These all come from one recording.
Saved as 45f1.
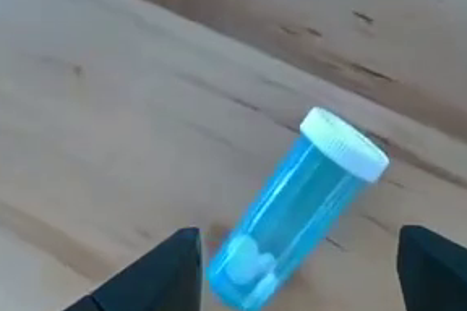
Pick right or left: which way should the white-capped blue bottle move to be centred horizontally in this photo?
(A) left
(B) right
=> A
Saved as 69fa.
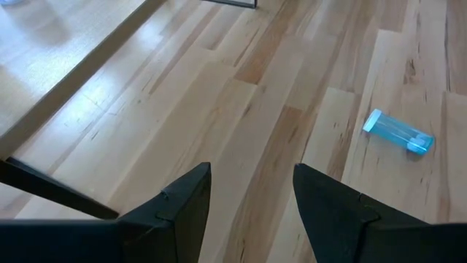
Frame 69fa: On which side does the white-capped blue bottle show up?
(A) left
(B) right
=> B
